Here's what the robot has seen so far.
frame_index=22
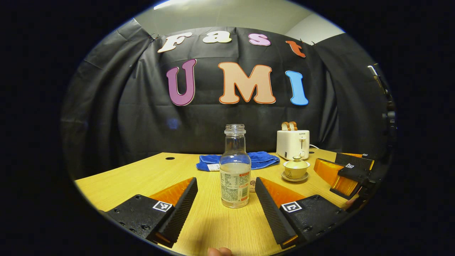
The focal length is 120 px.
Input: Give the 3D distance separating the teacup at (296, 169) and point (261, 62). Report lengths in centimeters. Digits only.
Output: 69.6
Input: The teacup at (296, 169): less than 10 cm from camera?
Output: no
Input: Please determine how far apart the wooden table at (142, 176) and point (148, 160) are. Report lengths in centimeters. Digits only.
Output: 23.1
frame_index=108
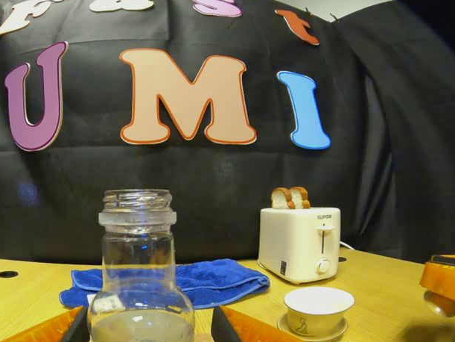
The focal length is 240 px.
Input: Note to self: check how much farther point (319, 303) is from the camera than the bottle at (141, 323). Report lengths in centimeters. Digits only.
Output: 14.7
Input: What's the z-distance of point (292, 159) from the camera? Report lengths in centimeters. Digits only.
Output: 64.9
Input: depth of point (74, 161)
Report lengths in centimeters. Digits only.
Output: 46.5
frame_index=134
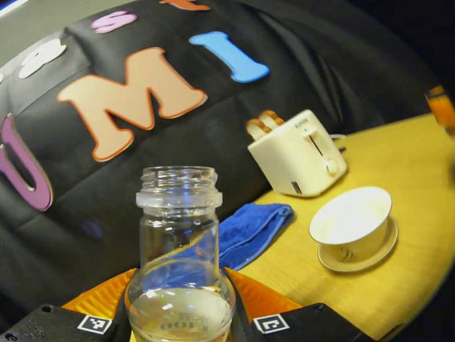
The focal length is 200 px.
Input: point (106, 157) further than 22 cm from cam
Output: yes
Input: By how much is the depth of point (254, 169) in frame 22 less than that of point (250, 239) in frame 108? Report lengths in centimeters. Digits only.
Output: 17.1
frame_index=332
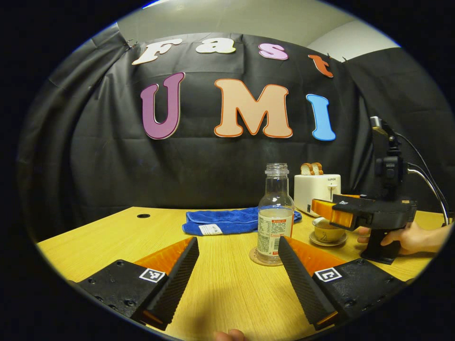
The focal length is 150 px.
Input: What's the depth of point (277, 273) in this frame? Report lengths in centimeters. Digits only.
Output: 18.1
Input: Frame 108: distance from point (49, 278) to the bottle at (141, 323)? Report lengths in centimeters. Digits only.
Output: 44.7
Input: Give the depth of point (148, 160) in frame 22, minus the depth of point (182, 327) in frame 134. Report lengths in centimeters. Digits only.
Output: 44.4
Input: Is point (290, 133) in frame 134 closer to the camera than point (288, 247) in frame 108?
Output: yes
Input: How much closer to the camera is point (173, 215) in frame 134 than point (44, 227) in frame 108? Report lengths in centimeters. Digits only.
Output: 35.4
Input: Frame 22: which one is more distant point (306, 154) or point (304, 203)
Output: point (306, 154)
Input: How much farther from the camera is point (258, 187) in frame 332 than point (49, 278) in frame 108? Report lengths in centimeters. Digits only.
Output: 26.9
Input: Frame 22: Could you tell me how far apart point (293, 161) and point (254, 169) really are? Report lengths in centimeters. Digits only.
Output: 17.5
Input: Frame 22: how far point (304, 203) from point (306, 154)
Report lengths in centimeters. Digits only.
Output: 50.3
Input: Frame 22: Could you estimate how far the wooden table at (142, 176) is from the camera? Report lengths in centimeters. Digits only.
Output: 29.9
